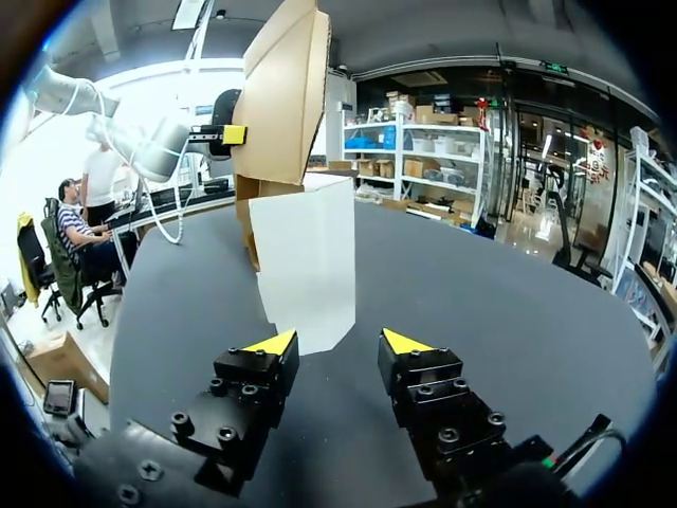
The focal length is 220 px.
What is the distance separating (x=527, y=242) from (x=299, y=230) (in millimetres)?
3819

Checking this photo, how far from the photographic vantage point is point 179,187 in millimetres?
1074

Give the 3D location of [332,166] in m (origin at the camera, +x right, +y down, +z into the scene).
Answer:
(-0.094, -1.012, 2.448)

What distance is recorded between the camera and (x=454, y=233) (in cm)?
48.9

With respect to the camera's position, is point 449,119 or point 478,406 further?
point 449,119

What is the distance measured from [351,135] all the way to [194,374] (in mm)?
4011

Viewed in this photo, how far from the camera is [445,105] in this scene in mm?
1962

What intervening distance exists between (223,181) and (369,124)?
256.7 centimetres

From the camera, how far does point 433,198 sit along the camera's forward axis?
284.5cm

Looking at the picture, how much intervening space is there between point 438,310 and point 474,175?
267.5cm

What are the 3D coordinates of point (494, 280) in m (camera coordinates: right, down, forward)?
(0.235, 0.041, 0.280)

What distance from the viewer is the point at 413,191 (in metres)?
2.972

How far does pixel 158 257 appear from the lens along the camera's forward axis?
1.092 feet

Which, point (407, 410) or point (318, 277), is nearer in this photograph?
point (407, 410)

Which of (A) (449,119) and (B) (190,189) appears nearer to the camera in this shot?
(B) (190,189)

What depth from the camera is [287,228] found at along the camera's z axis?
126 millimetres

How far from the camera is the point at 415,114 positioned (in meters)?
2.399
